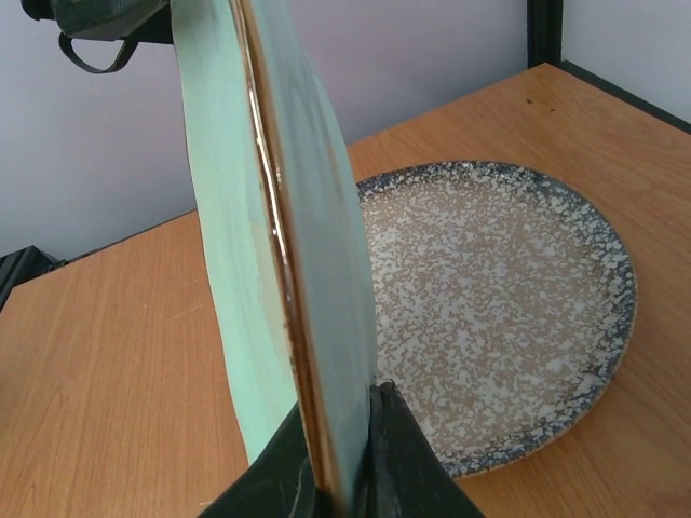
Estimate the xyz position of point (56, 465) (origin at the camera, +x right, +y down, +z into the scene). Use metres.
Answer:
(-0.217, 0.157, 0.314)

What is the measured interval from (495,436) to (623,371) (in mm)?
85

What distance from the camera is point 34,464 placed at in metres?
0.322

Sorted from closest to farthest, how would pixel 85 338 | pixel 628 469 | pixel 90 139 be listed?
pixel 628 469, pixel 85 338, pixel 90 139

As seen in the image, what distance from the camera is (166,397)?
0.327 m

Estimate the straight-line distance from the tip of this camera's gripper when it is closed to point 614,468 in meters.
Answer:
0.189

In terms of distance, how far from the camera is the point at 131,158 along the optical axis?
521 millimetres

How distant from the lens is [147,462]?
11.54 inches

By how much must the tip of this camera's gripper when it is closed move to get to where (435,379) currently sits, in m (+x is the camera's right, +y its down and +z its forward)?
(0.054, 0.043, 0.165)

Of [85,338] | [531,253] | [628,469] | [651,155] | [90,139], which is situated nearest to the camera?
[628,469]

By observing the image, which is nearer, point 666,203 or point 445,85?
point 666,203

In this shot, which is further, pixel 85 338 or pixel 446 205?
pixel 85 338

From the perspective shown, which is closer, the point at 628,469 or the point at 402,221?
the point at 628,469

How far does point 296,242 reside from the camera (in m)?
0.066

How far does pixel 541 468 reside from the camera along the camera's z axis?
8.58 inches

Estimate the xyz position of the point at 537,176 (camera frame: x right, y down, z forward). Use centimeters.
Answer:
(15.3, -6.4, 33.4)

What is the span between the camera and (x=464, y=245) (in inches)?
12.93

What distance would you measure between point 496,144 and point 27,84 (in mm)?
499

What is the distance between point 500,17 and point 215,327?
47.8 centimetres

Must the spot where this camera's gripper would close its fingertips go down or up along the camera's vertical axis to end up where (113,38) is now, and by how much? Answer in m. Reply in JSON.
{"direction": "up", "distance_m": 0.121}

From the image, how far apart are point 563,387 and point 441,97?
0.421 m

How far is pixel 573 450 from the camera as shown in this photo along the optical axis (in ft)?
0.718

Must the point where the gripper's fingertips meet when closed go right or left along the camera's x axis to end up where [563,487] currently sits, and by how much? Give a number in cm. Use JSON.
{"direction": "right", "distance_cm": 10.8}

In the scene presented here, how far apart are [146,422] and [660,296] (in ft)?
1.200

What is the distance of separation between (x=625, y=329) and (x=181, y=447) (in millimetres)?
291

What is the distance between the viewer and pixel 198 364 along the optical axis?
34.1cm

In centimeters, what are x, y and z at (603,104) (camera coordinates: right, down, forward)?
(25.0, -14.8, 40.5)
